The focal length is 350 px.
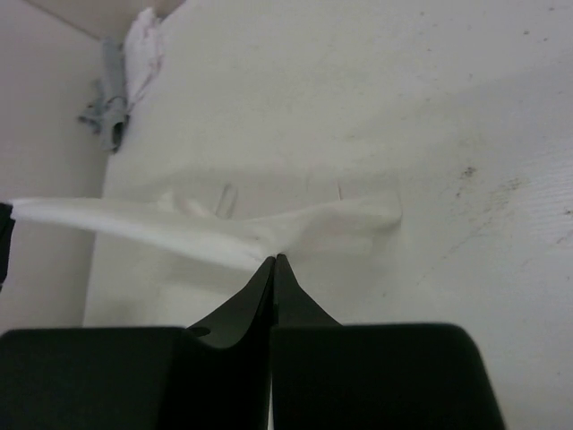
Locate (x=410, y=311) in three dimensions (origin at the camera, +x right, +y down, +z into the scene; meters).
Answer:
(0.096, 0.073, 0.274)

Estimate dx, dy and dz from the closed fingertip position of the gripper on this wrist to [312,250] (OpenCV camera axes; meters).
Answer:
(0.028, 0.012, 0.195)

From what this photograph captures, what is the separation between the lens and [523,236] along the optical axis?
233mm

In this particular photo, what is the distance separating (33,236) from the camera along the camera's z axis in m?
0.71

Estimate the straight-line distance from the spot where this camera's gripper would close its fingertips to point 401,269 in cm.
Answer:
16.8

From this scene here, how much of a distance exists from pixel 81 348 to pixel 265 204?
1.221 feet

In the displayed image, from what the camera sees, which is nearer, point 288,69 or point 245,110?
point 288,69

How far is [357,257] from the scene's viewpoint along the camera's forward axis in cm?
31.4

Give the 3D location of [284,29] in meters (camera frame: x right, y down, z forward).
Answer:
(-0.005, -0.237, 0.438)

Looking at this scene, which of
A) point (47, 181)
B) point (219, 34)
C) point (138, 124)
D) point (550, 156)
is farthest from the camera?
point (47, 181)

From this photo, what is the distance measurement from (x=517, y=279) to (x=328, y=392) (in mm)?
251

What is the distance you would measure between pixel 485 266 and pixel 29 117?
0.87 meters

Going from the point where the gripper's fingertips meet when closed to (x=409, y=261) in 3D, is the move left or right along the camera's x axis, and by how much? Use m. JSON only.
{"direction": "right", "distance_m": 0.102}

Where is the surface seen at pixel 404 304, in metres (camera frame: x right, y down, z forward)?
(0.092, 0.068, 0.278)

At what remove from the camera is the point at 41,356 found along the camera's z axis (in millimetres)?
32

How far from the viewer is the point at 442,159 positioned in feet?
0.91

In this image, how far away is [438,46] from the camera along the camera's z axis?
0.30m

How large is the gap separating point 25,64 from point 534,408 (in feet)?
3.20

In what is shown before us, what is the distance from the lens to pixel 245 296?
10.1cm

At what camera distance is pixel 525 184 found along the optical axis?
0.778 feet

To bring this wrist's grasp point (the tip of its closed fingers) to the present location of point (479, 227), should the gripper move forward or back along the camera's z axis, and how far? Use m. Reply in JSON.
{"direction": "forward", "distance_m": 0.103}

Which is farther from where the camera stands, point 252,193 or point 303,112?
point 252,193

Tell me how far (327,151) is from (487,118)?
146mm

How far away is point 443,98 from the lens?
0.939 ft

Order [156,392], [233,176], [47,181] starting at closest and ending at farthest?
[156,392], [233,176], [47,181]

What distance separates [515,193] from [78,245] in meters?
0.83

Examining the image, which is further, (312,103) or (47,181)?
(47,181)
